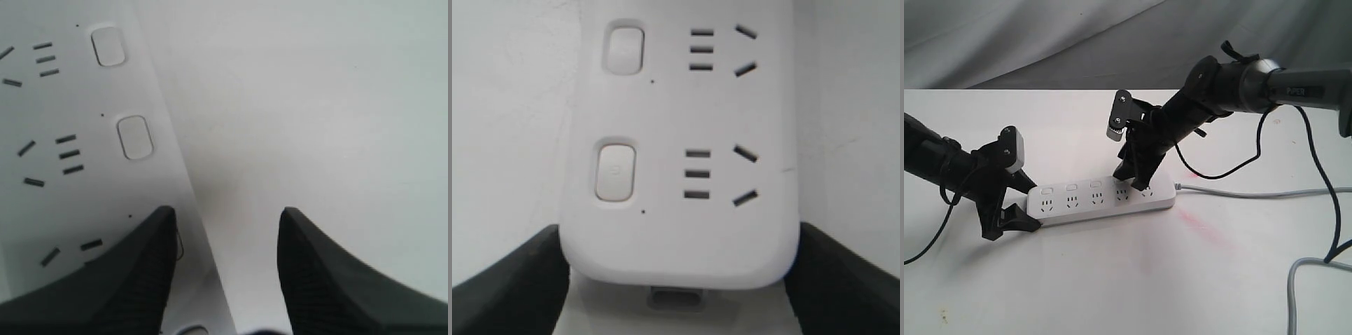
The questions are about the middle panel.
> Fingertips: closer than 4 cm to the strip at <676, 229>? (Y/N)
Y.
